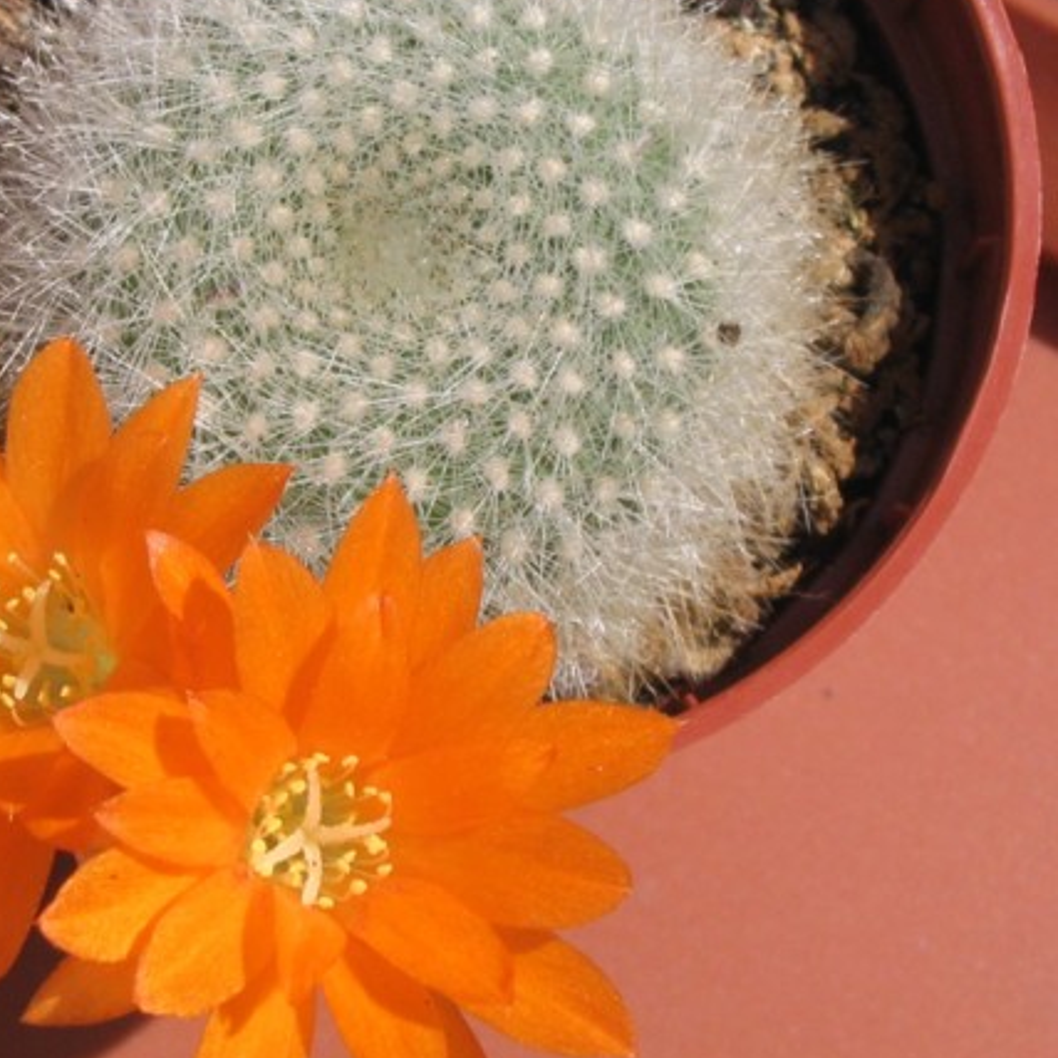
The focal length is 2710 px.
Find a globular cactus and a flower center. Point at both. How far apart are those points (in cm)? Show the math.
Globular cactus: at (427, 241), depth ≈ 16.4 cm
Flower center: at (28, 645), depth ≈ 15.8 cm
Gap in the image plane ≈ 3.4 cm
Depth gap = 16.4 - 15.8 = 0.6 cm
Distance = sqrt(gap in the image plane^2 + depth gap^2) = sqrt(3.4^2 + 0.6^2) = 3.5 cm
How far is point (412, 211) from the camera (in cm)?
16.5
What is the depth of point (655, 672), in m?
0.187
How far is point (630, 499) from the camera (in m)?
0.168
